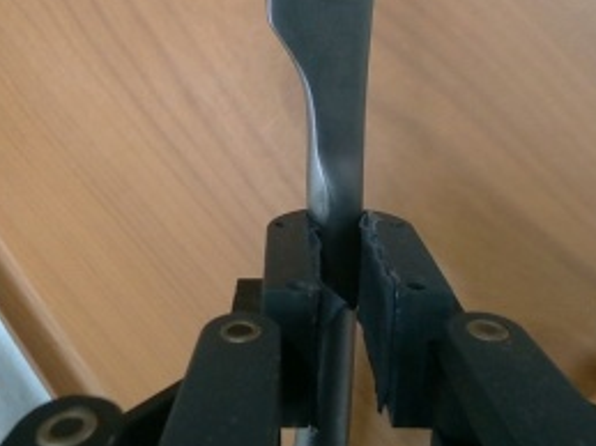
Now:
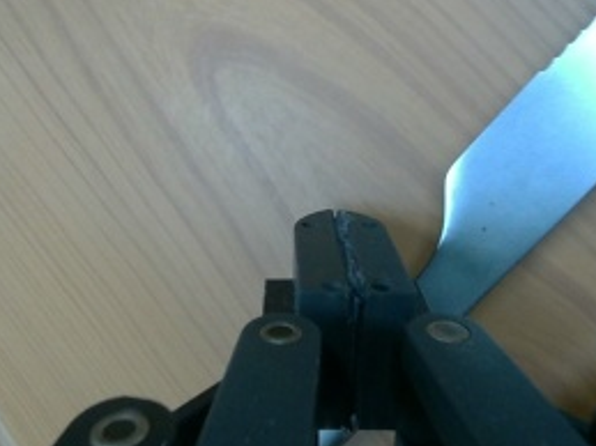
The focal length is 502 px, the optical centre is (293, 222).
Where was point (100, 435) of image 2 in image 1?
on the gripper
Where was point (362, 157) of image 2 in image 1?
[429, 172]
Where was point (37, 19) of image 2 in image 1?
[140, 48]
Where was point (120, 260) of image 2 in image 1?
[215, 253]
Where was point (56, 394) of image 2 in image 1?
[153, 365]
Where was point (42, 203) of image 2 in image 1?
[143, 204]
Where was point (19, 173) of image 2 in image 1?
[121, 178]
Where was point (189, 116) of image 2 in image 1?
[280, 134]
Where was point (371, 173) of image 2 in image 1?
[436, 185]
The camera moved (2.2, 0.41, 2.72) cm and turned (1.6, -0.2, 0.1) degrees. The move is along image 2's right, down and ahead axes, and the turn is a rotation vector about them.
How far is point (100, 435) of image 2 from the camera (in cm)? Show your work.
In image 1: it moves with the camera, so can't triangulate
Depth: about 5.5 cm
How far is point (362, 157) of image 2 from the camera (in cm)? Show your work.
In image 1: (429, 172)
Lens distortion: small
With the camera's turn undone = (429, 172) rotated by (-1.6, 0.2, -0.1) degrees = (430, 186)
Parallax in x = 430 - 362 = 68 px
Pixels from centre = 430 - 293 = 137 px
Depth = (focal length * move right - pixels from centre * move ahead) / parallax = (502 * 2.2 - 137 * 2.72) / 68 = (1104.4 - 372.64) / 68 = 731.76 / 68 = 10.8 cm
